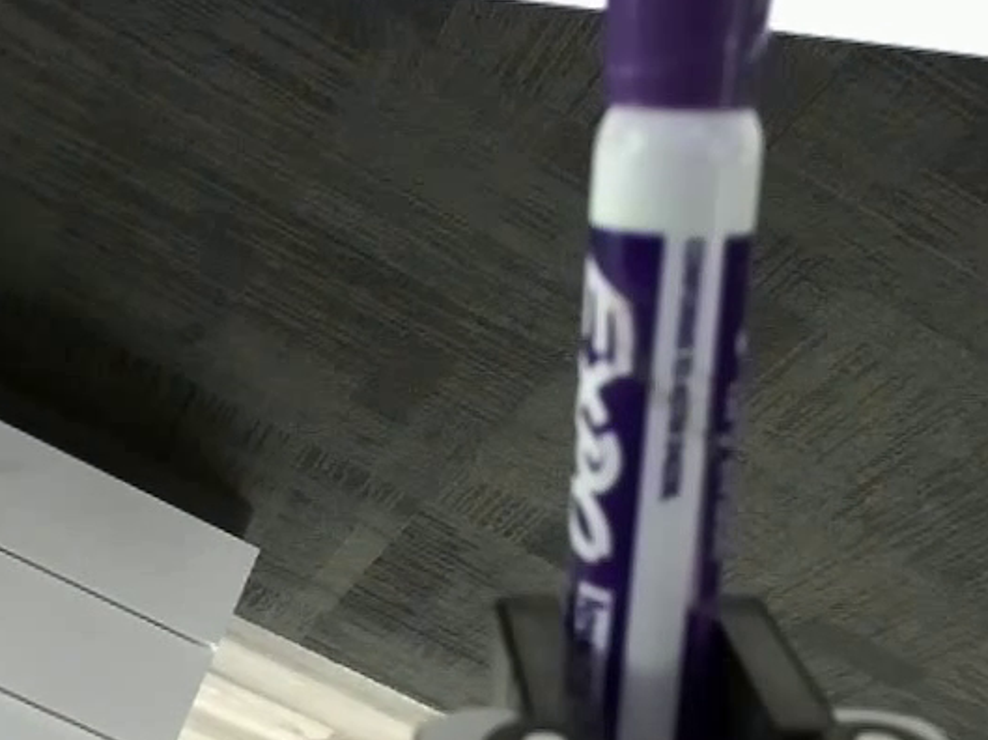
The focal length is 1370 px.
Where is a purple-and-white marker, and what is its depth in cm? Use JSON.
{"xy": [656, 436], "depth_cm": 14.0}
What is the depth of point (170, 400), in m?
1.590
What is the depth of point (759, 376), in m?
1.241
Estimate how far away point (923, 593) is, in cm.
143.8
